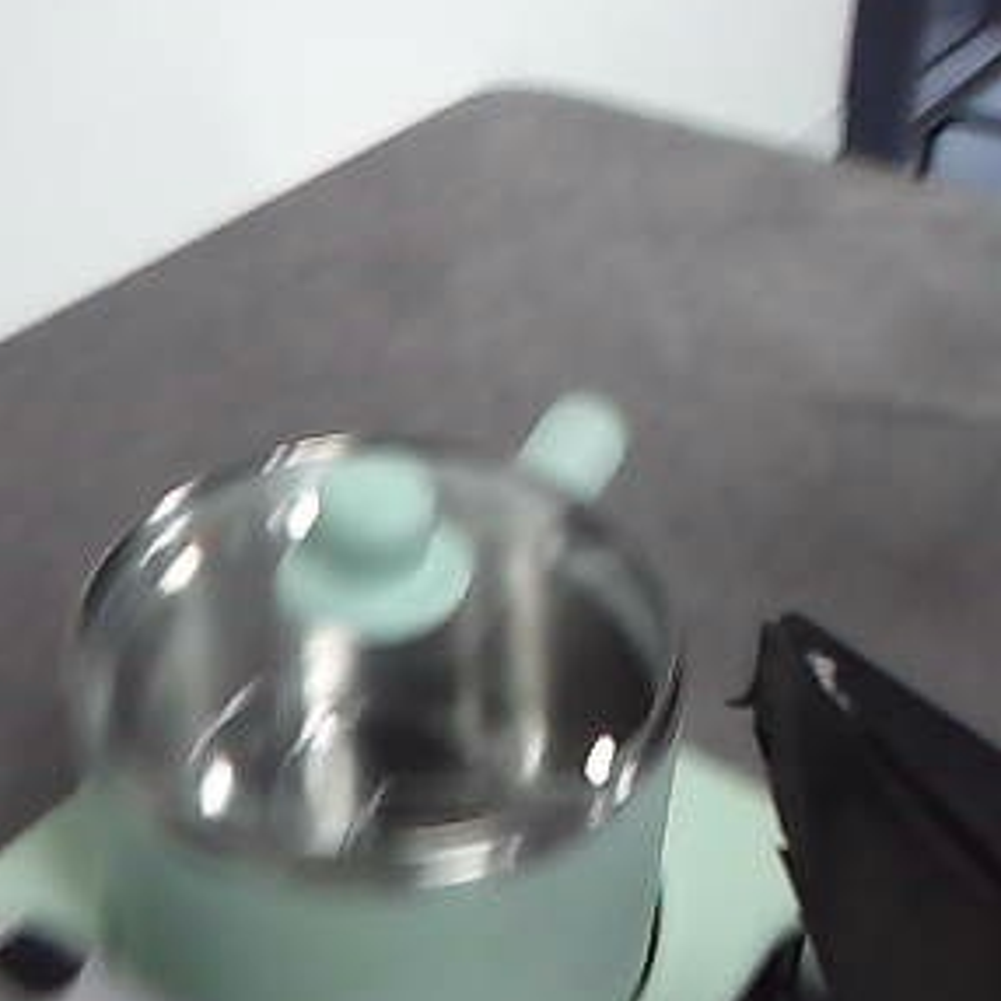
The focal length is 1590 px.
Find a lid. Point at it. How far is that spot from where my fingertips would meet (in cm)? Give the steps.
Where the fingertips would meet: at (371, 673), depth ≈ 12.3 cm
Lid: at (414, 624), depth ≈ 39.1 cm
Ahead = object depth - fingertip depth = 39.1 - 12.3 = 26.8 cm
Right of the fingertips ≈ 1.3 cm
Down from the fingertips ≈ 5.2 cm
Total distance = √(ahead² + right² + down²) = √(26.8² + 1.3² + 5.2²) = 27.3 cm
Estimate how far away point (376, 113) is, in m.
1.050
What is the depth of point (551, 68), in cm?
120.4
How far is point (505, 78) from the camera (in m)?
1.160
